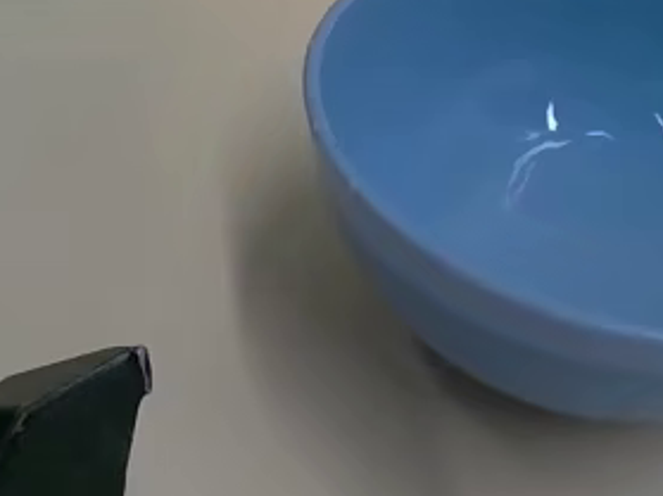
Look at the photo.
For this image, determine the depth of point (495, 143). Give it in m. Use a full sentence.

The z-distance from the camera to point (495, 143) is 0.229 m.

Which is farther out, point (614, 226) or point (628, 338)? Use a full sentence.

Of the pair point (614, 226) and point (628, 338), the one farther out is point (614, 226).

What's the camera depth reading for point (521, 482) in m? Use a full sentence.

The z-distance from the camera to point (521, 482) is 0.177 m.

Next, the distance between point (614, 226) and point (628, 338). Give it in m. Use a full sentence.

The distance from point (614, 226) to point (628, 338) is 0.088 m.

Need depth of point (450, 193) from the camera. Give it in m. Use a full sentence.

Along the camera's viewing axis, point (450, 193) is 0.217 m out.

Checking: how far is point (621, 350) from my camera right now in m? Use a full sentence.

The scene depth at point (621, 350) is 0.140 m.

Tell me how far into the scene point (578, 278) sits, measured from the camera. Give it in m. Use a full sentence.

Point (578, 278) has a depth from the camera of 0.207 m.

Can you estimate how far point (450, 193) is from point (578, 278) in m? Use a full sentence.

A straight line from point (578, 278) to point (450, 193) would be 0.035 m long.

